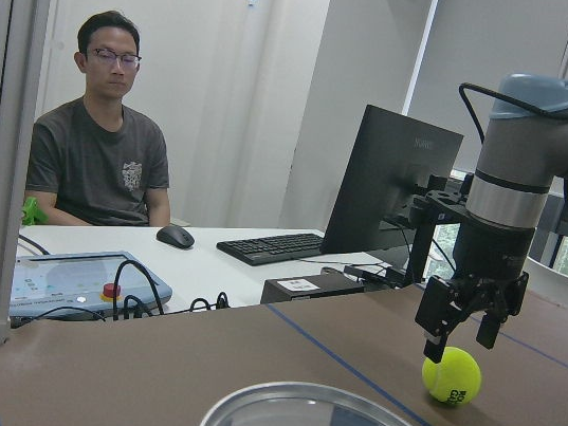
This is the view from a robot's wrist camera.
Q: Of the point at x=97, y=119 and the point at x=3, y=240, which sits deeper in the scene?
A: The point at x=97, y=119
